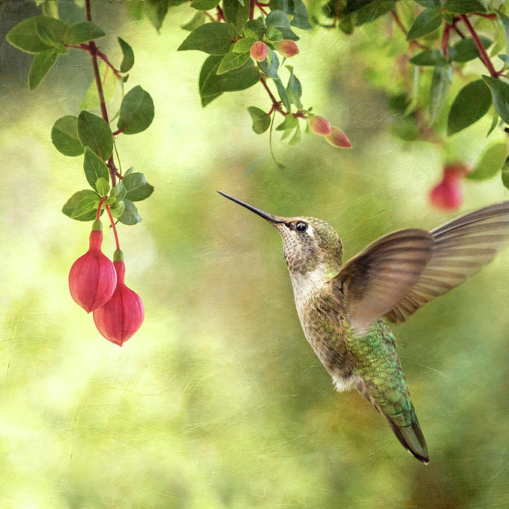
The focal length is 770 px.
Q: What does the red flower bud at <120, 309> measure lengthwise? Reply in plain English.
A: Estimated 2.5 centimetres.
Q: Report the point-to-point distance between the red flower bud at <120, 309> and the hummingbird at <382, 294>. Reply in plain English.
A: Roughly 7.1 centimetres in a straight line.
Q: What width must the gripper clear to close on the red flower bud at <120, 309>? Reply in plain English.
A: About 1.4 centimetres.
